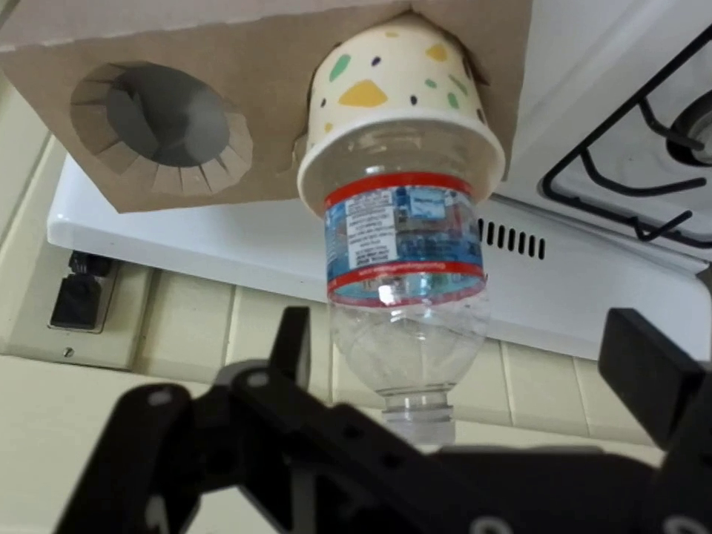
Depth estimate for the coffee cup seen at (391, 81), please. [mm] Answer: 197
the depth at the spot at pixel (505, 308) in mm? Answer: 464
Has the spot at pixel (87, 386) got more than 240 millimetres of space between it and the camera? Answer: Yes.
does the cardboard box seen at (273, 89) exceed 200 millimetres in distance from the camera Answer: Yes.
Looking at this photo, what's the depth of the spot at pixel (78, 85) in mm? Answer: 232
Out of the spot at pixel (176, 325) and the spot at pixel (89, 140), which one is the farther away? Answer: spot at pixel (176, 325)
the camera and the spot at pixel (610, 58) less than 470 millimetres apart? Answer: Yes.
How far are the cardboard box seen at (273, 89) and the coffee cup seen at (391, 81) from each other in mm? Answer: 63
